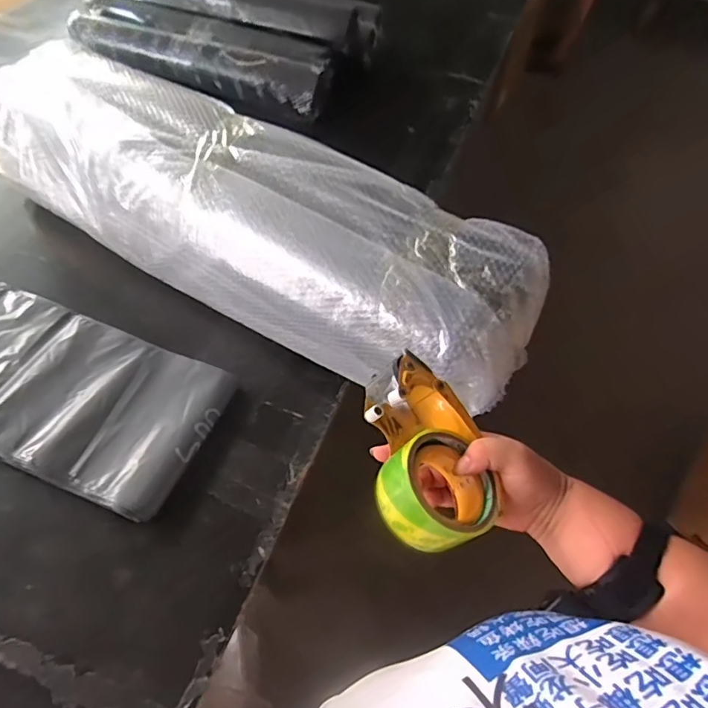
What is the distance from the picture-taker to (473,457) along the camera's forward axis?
40.8cm

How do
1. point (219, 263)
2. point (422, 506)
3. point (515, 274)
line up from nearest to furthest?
point (422, 506) < point (515, 274) < point (219, 263)

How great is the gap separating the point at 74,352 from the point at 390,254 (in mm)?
441

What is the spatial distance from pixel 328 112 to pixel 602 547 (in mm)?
1023

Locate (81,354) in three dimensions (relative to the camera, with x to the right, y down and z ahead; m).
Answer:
(-0.370, 0.002, 0.664)

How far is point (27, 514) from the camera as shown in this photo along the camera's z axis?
0.539m

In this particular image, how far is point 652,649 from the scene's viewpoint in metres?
0.228

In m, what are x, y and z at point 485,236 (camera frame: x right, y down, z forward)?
(0.150, -0.133, 0.606)

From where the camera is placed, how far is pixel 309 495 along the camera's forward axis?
3.964ft

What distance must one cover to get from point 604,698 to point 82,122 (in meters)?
0.813

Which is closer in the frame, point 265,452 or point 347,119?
point 265,452

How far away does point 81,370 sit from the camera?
2.135 feet

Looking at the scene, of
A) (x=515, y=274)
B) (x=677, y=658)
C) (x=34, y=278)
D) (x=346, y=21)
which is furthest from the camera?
(x=346, y=21)

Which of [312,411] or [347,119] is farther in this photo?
[347,119]

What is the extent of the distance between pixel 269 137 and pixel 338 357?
29.9cm

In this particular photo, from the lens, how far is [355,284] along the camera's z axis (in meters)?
0.561

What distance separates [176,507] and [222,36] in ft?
3.501

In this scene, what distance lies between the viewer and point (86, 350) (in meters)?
0.668

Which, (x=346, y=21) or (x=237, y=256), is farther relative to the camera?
(x=346, y=21)

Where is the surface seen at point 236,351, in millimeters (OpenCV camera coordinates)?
(-168, -2, 712)

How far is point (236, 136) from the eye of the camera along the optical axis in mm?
669

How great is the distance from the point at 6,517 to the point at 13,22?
129.2 centimetres

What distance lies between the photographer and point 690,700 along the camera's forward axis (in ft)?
0.655
